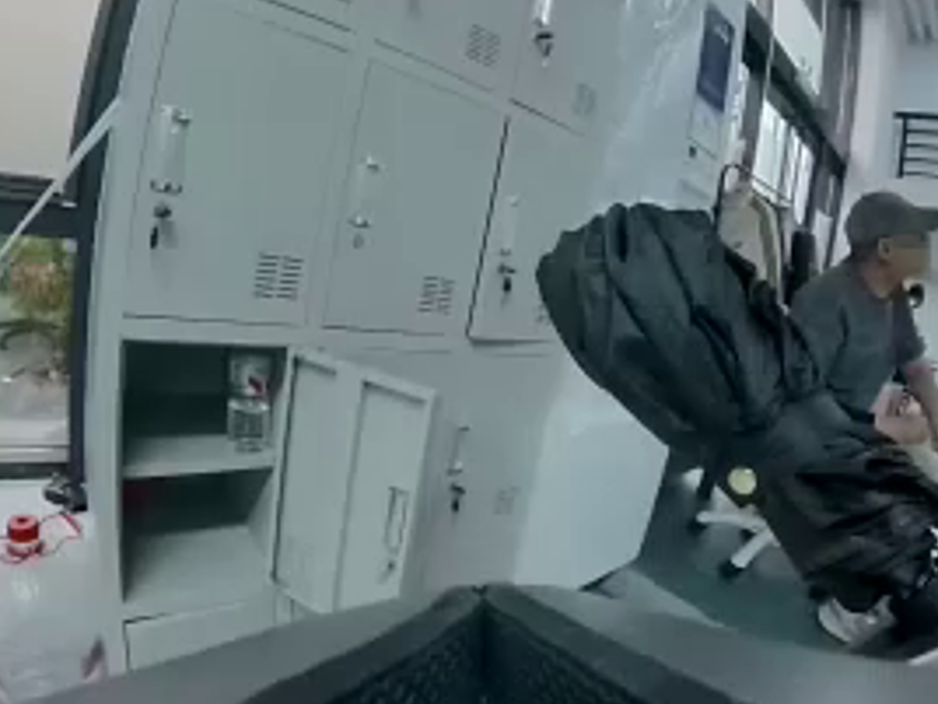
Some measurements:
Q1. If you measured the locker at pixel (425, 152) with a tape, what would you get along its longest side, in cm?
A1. 42.8 cm

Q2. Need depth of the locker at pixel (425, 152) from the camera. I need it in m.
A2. 0.879 m

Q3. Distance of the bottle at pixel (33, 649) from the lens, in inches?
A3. 30.1 in

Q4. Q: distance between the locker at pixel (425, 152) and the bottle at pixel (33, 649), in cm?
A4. 120.6 cm

